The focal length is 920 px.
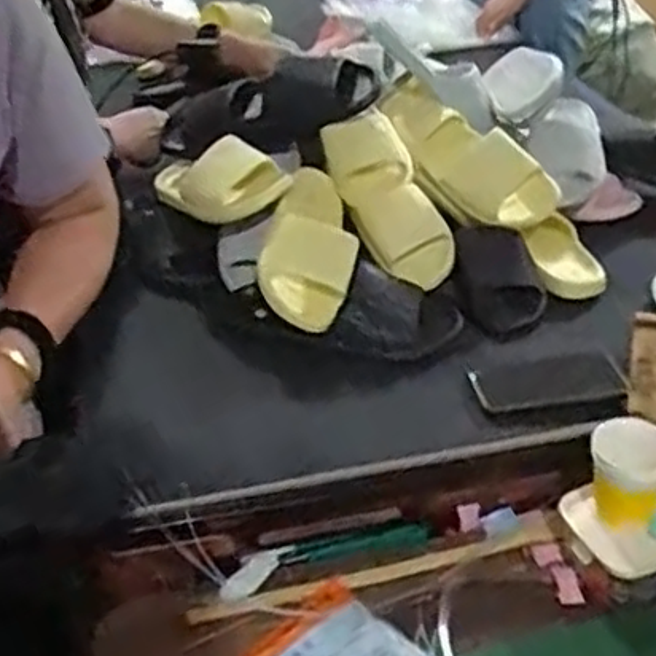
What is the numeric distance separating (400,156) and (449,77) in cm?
18.3

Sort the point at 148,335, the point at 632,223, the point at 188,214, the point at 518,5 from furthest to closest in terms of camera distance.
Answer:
the point at 518,5 > the point at 632,223 > the point at 188,214 > the point at 148,335

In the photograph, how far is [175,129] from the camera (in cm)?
119.0

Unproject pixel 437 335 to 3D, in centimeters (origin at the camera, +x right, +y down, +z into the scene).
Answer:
(12.1, 0.7, 103.0)

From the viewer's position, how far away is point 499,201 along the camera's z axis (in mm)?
1113

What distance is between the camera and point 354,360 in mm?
1013

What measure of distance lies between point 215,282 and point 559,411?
1.389 ft

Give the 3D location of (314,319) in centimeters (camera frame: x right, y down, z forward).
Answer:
(-1.5, -1.0, 102.8)

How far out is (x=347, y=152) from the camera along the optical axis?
3.608 feet

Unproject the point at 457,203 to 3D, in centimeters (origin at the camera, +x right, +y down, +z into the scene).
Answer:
(15.9, -15.4, 112.9)

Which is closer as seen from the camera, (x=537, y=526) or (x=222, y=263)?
(x=537, y=526)

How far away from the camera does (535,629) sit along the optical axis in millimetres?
872

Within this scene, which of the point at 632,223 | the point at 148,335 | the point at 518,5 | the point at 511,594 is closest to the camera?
the point at 511,594

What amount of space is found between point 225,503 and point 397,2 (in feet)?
4.63

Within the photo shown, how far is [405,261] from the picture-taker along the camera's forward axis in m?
1.10

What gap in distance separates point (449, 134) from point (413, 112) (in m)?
0.07

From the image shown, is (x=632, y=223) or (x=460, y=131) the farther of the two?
(x=632, y=223)

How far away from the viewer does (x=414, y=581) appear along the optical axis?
91.4cm

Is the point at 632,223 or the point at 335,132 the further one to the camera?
the point at 632,223

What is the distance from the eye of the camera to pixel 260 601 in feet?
2.89

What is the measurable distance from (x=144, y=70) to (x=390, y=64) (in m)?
0.45

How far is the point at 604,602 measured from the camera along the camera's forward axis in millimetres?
889

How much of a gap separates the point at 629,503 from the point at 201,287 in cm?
53.1
